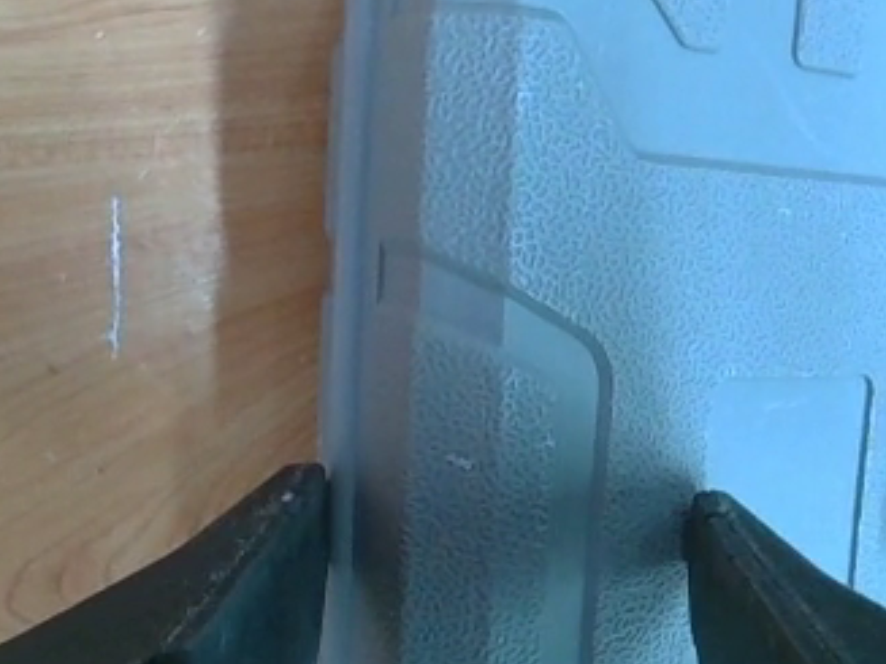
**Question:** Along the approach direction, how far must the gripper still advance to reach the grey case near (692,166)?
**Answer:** Around 30 millimetres forward.

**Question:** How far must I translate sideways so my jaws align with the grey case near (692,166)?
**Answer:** That's 24 millimetres right.

